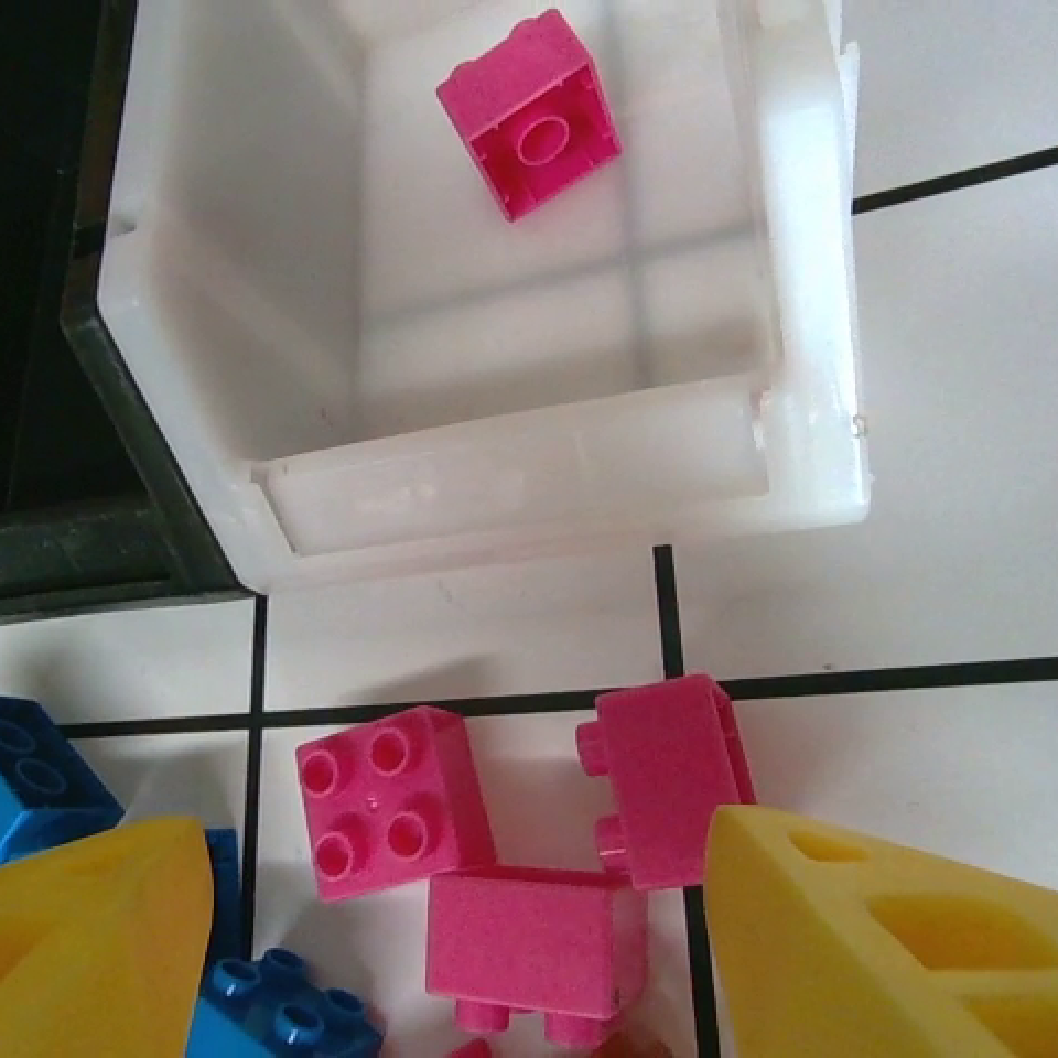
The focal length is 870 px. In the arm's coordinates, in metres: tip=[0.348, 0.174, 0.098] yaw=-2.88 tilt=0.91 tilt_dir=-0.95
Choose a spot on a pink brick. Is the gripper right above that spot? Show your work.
Pink brick: pixel (666, 743)
Where the gripper would land: (597, 861)
Gap right in the picture ≈ 0.014 m
Gap up in the picture ≈ 0.017 m
Picture right, in the arm's axes = (cos(yaw), sin(yaw)) = (cos(-2.88), sin(-2.88)) = (-0.966, -0.259)
Picture up, in the arm's axes = (-sin(yaw), cos(yaw)) = (0.259, -0.966)
Move = gap right × picture right + gap up × picture up = 0.014 × (-0.966, -0.259) + 0.017 × (0.259, -0.966) = (-0.009, -0.020) m
Goal = tip + move = (0.348, 0.174) + (-0.009, -0.020) = (0.339, 0.154) m
Length of the move = √((-0.009)² + (-0.020)²) = 0.022 m
Lined up (within 0.02 m)? 0.022 ≥ 0.02, so no
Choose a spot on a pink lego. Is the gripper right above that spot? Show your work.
Pink lego: pixel (530, 111)
Where the gripper would land: (597, 861)
Gap right in the picture ≈ -0.001 m
Gap up in the picture ≈ 0.156 m
Picture right, in the arm's axes = (cos(yaw), sin(yaw)) = (cos(-2.88), sin(-2.88)) = (-0.966, -0.259)
Picture up, in the arm's axes = (-sin(yaw), cos(yaw)) = (0.259, -0.966)
Move = gap right × picture right + gap up × picture up = -0.001 × (-0.966, -0.259) + 0.156 × (0.259, -0.966) = (0.041, -0.150) m
Goal = tip + move = (0.348, 0.174) + (0.041, -0.150) = (0.389, 0.024) m
Length of the move = √(0.041² + (-0.150)²) = 0.156 m
Lined up (within 0.02 m)? 0.156 ≥ 0.02, so no
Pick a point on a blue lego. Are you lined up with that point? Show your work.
Blue lego: pixel (9, 792)
Where the gripper would land: (597, 861)
Gap right in the picture ≈ -0.132 m
Gap up in the picture ≈ 0.016 m
Picture right, in the arm's axes = (cos(yaw), sin(yaw)) = (cos(-2.88), sin(-2.88)) = (-0.966, -0.259)
Picture up, in the arm's axes = (-sin(yaw), cos(yaw)) = (0.259, -0.966)
Move = gap right × picture right + gap up × picture up = -0.132 × (-0.966, -0.259) + 0.016 × (0.259, -0.966) = (0.132, 0.019) m
Goal = tip + move = (0.348, 0.174) + (0.132, 0.019) = (0.480, 0.193) m
Length of the move = √(0.132² + 0.019²) = 0.133 m
Lined up (within 0.02 m)? 0.133 ≥ 0.02, so no
